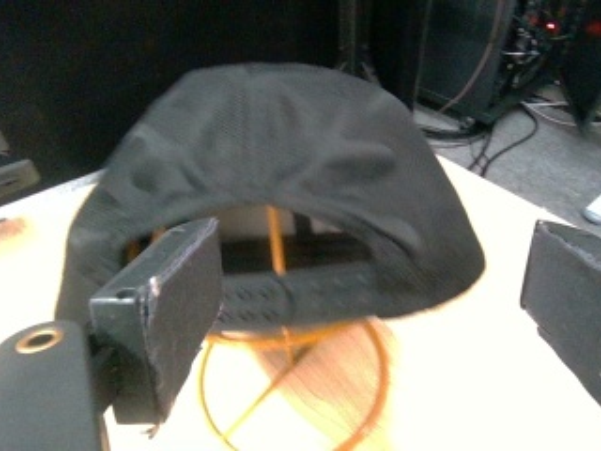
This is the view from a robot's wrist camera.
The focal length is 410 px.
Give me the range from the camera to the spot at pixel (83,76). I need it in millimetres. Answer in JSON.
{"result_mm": 1193}

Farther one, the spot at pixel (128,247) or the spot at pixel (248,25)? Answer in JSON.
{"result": "spot at pixel (248,25)"}

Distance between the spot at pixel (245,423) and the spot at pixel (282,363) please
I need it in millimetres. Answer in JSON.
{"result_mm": 56}

